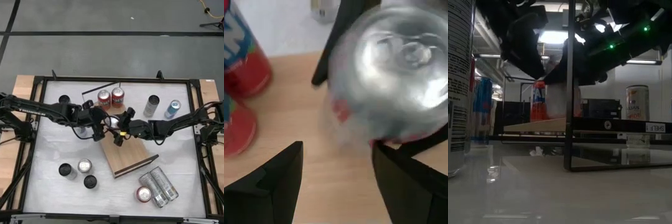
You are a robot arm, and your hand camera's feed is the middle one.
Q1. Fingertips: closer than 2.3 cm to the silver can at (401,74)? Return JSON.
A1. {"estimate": false}

